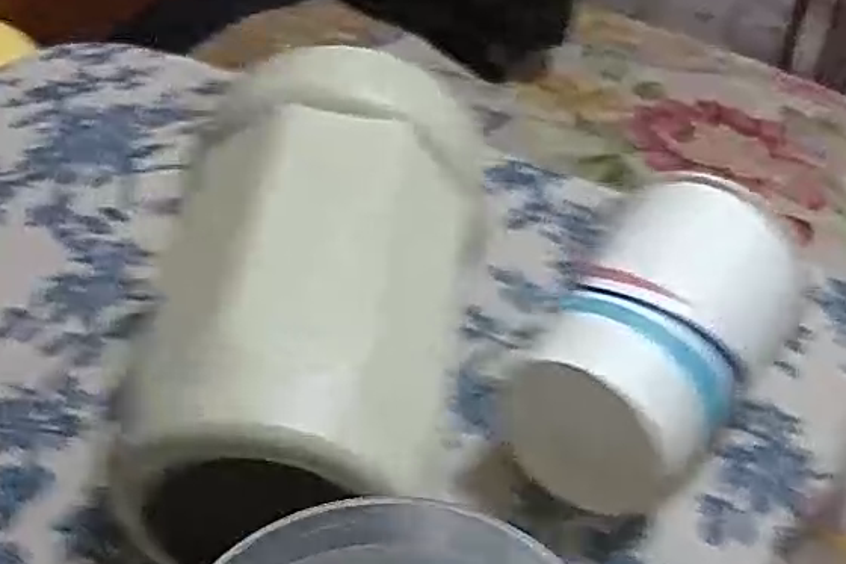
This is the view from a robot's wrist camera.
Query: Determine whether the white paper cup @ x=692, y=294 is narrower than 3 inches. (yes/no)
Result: Yes.
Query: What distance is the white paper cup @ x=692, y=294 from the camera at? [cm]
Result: 23.2
